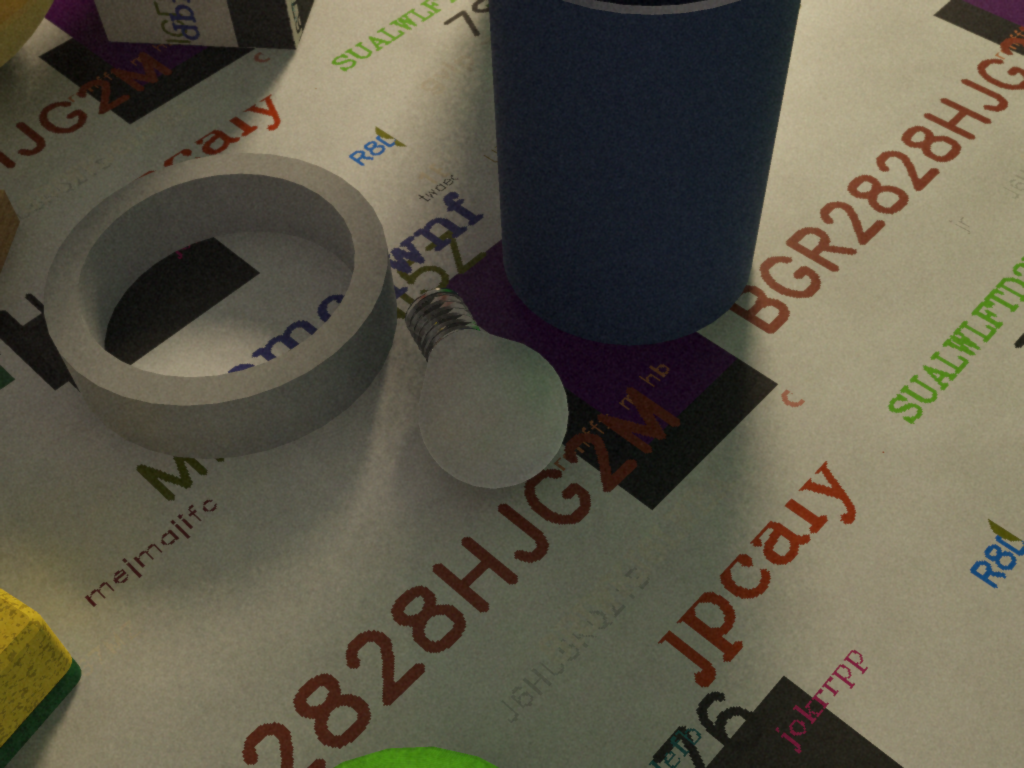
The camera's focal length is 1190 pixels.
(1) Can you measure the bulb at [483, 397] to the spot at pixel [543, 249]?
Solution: Estimated: 5.7 cm.
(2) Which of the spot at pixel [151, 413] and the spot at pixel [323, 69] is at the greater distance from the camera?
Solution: The spot at pixel [323, 69], I'd say.
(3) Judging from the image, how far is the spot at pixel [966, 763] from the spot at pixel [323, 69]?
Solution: Just about 29.9 cm.
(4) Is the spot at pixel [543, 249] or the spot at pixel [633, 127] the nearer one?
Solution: It's the spot at pixel [633, 127].
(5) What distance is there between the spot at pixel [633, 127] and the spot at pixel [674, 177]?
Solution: Roughly 1.9 cm.
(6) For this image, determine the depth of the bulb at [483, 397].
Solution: Estimated at 28.1 cm.
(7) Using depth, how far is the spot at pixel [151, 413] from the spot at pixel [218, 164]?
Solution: Somewhere around 8.8 cm.
